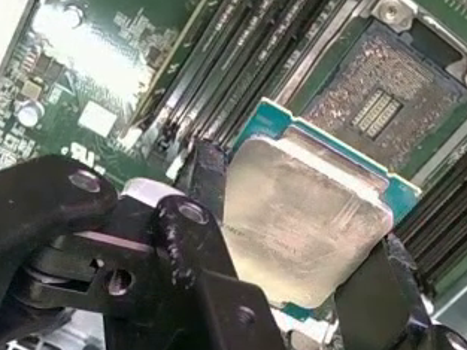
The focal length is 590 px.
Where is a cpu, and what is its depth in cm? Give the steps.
Pixel: (305, 218)
Edge pixels: (225, 173), (364, 256)
Apparent size = √((364 - 225)² + (256 - 173)²) = 162 px
True size ≈ 4.1 cm
Depth = focal length · true size / apparent size = 590 · 4.1 / 162 = 14.9 cm
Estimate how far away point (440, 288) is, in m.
0.295
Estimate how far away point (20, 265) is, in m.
0.097
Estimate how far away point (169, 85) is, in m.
0.237
